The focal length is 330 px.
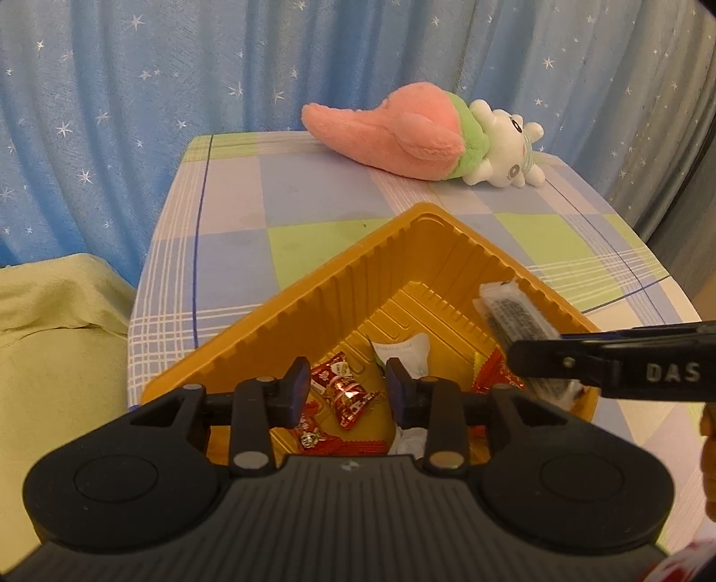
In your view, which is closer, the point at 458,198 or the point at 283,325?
the point at 283,325

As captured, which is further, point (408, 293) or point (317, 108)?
point (317, 108)

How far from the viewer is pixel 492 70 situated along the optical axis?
581 millimetres

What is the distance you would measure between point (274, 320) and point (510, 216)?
1.239 ft

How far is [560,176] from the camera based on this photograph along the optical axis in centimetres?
57.5

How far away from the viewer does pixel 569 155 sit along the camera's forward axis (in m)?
0.808

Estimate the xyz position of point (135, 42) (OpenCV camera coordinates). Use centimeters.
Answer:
(-35.1, -39.5, 35.1)

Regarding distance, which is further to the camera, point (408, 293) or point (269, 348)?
point (408, 293)

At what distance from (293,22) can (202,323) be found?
48.6 centimetres

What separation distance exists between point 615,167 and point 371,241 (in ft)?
3.235

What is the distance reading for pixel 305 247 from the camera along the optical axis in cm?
32.8

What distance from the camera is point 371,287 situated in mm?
260

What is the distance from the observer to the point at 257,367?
0.198 m

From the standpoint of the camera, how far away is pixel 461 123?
0.368m

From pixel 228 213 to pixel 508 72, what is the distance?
2.192ft

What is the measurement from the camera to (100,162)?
484mm

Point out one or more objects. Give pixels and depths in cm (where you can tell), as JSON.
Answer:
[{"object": "golden plastic tray", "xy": [313, 309], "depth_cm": 21.6}, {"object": "white packet", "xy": [404, 351]}, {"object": "red foil candy", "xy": [347, 393], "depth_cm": 21.7}, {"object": "pale green cloth", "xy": [53, 322]}]

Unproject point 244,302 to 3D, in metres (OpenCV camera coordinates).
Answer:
(-0.089, 0.016, 0.274)
